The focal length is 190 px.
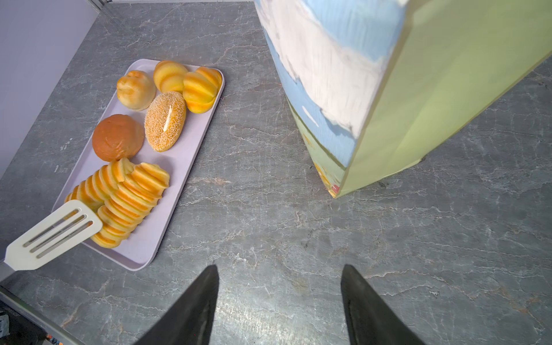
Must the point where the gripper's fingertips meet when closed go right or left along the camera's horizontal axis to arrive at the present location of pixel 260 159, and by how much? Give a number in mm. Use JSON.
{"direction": "left", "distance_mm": 31}

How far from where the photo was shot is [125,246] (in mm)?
349

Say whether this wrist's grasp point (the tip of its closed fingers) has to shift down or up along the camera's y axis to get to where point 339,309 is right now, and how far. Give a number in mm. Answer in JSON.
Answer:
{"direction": "down", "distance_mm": 130}

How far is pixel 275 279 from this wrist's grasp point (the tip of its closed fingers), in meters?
0.22

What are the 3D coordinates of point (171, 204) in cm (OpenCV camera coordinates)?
(-19.5, 6.6, 35.3)

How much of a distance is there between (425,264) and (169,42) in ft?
2.17

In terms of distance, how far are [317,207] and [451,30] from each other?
25.7 cm

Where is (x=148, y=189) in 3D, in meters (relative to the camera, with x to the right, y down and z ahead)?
(-0.227, 0.040, 0.338)

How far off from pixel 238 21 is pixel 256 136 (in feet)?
0.95

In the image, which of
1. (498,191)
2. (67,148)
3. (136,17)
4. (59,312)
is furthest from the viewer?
(136,17)

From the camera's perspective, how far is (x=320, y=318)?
0.26m

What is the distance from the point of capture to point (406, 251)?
0.26 metres

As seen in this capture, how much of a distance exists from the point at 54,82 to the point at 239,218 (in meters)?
0.66

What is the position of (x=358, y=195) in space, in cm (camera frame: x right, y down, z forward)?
(12.2, 4.2, 29.5)

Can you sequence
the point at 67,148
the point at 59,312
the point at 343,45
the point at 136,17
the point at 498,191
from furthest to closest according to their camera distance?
the point at 136,17, the point at 67,148, the point at 59,312, the point at 498,191, the point at 343,45

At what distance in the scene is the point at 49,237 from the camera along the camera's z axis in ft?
0.93

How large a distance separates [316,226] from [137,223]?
30.8 cm

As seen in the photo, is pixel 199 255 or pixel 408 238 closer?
pixel 408 238

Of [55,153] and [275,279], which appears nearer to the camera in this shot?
[275,279]

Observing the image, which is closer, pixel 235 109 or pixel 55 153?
pixel 235 109

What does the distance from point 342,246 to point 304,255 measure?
0.185ft

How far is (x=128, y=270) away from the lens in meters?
0.34

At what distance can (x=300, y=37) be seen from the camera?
0.09 m

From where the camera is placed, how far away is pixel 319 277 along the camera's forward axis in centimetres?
27.5

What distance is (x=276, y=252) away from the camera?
11.64 inches

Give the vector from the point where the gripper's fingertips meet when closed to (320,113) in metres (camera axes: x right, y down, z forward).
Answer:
(0.029, -0.082, 0.032)

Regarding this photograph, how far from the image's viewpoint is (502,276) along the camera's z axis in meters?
0.24
